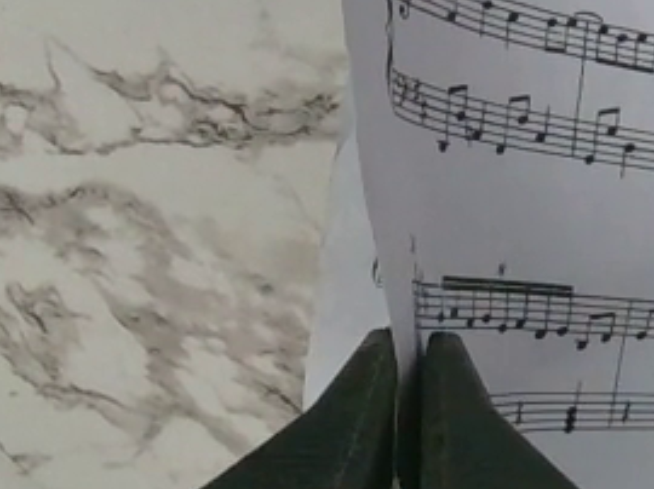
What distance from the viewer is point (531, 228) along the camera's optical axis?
8.65 inches

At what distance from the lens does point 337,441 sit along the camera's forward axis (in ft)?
0.323

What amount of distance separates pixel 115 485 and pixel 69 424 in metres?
0.026

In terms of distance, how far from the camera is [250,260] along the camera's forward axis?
0.927 feet

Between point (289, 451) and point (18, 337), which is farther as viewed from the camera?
point (18, 337)

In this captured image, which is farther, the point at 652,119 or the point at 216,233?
the point at 216,233

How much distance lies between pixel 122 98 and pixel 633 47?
0.154 metres

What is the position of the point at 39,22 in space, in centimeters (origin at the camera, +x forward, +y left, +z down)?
(30.0, 8.6, -6.7)

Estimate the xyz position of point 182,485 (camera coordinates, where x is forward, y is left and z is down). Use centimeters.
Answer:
(32.3, 4.6, 7.9)

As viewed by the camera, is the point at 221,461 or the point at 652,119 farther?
the point at 221,461

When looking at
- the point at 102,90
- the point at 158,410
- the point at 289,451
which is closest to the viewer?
the point at 289,451

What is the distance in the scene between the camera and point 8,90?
314 mm

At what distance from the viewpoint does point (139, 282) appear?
0.308 m

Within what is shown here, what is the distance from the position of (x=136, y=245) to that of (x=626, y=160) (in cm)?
15.8

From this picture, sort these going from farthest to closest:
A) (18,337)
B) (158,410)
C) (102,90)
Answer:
(18,337) > (158,410) > (102,90)

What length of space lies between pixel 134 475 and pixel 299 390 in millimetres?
87

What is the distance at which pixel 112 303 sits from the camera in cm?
31.6

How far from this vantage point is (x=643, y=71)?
0.676 ft

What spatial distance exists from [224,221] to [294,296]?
30mm

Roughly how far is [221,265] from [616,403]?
0.124 m

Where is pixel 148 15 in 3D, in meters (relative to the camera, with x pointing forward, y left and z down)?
(0.278, 0.050, -0.065)

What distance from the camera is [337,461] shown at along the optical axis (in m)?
0.094

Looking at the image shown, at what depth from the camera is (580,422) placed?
0.746ft
